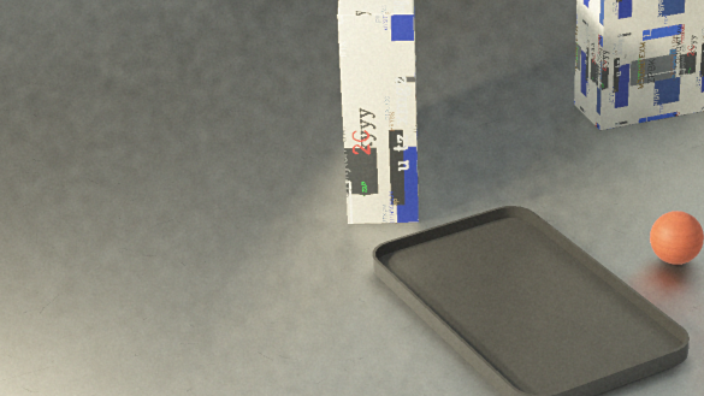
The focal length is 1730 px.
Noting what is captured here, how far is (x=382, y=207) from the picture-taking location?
4.770 feet

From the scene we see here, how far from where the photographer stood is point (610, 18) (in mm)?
1544

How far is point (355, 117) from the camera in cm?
141.4

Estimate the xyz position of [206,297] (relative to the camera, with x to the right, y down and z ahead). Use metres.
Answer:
(-0.115, 0.079, 1.370)

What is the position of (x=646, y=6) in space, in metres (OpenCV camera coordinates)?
(0.265, -0.172, 1.549)

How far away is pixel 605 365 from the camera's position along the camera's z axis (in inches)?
49.60

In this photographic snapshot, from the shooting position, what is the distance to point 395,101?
1.406 meters

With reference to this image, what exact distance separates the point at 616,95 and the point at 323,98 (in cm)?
28.8

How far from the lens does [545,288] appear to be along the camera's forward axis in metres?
1.356

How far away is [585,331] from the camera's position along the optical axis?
4.265 ft

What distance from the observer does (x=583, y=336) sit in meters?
1.294

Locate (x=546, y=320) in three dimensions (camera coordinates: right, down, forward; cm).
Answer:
(14.9, 9.4, 131.5)

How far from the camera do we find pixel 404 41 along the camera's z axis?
1380 millimetres
